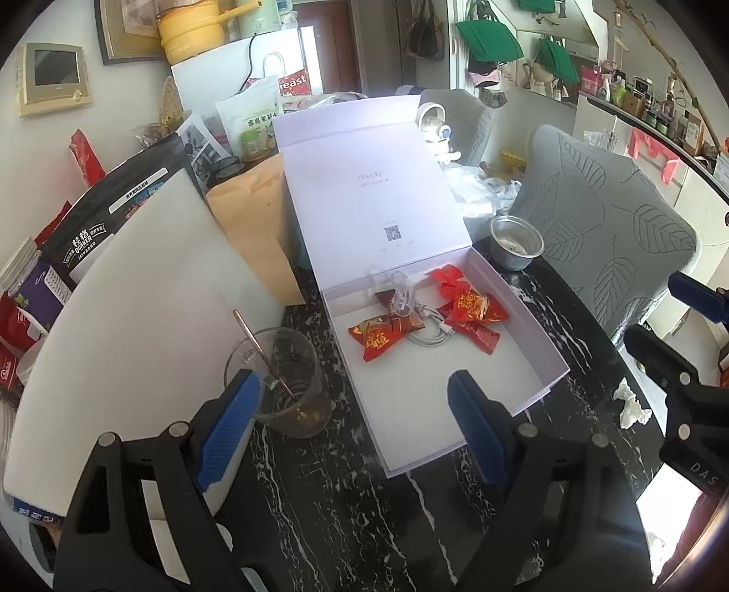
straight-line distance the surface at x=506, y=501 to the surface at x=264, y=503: 11.5 inches
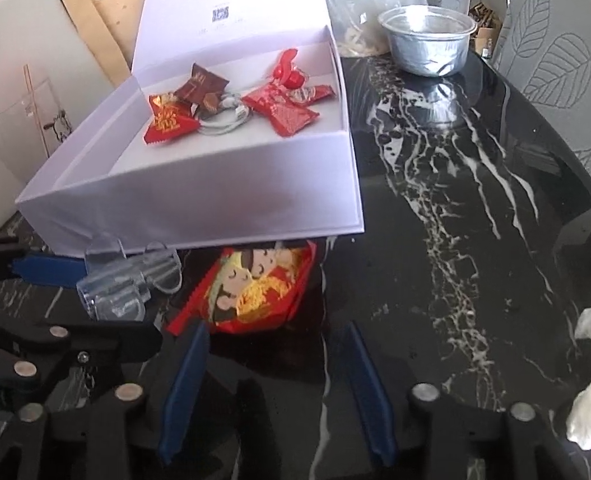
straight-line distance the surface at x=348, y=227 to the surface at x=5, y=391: 6.5 inches
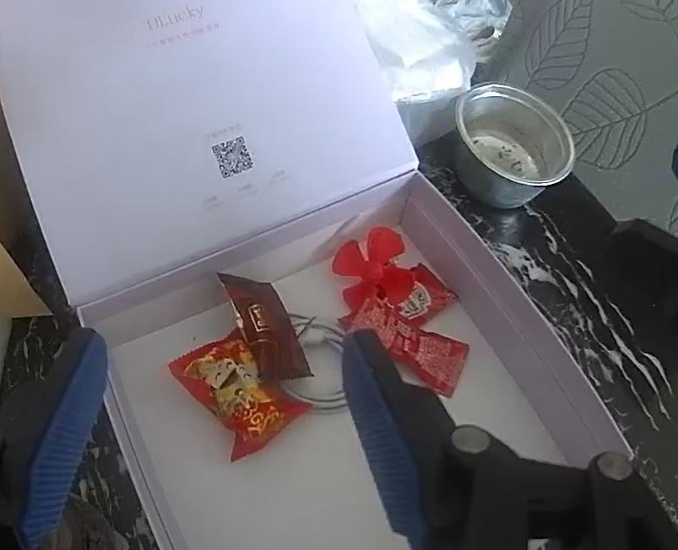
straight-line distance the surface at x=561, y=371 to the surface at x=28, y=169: 12.3 inches
